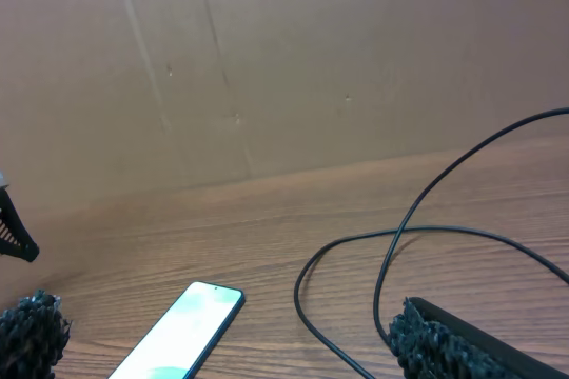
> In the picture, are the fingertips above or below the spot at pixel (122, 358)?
In the picture, the fingertips are above the spot at pixel (122, 358).
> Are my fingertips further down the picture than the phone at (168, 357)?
No.
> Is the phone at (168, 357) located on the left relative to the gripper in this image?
Yes
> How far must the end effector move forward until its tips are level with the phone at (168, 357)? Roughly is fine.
The phone at (168, 357): 15cm.
